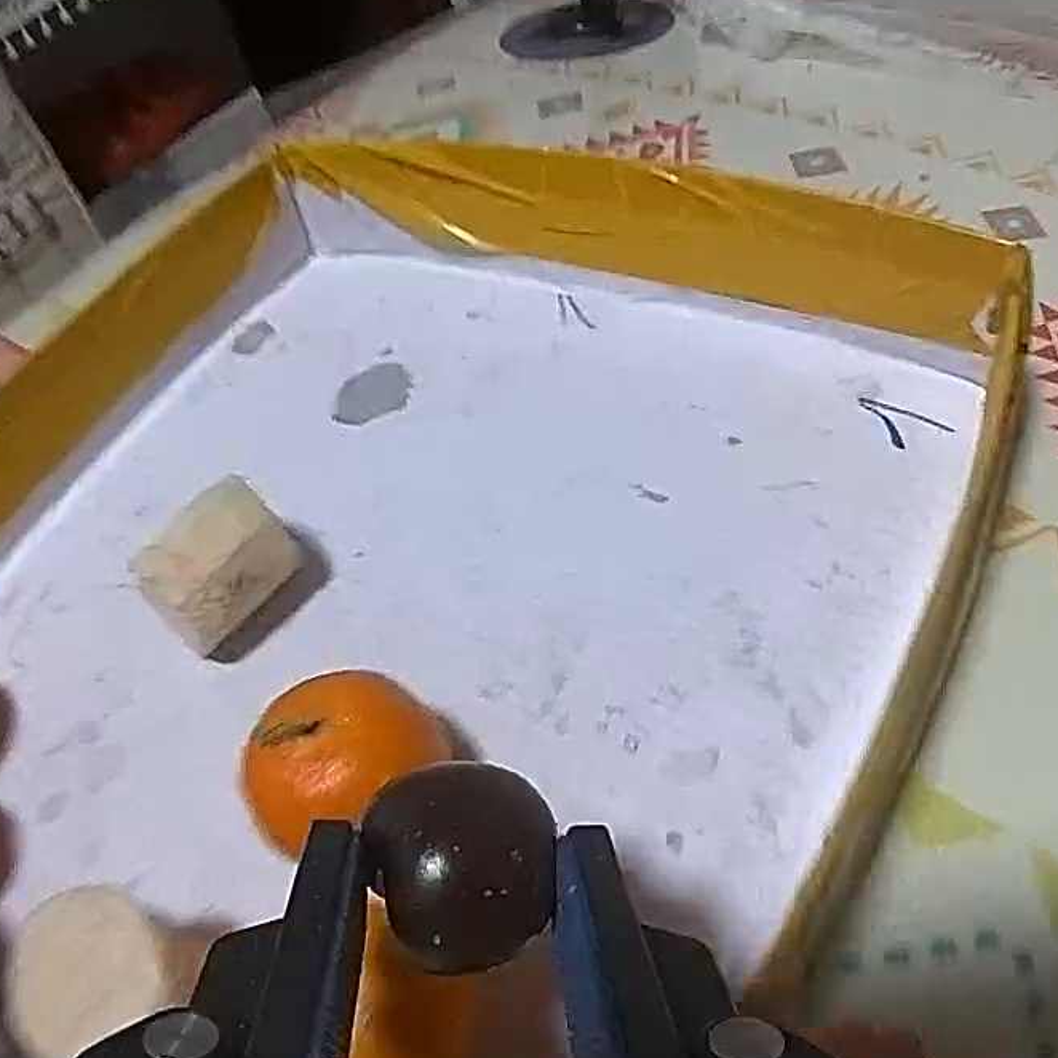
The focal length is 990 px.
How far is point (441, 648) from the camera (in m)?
0.204
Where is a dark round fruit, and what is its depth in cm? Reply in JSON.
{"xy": [459, 865], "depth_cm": 11.5}
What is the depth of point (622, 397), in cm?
23.6
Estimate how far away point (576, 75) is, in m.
0.372
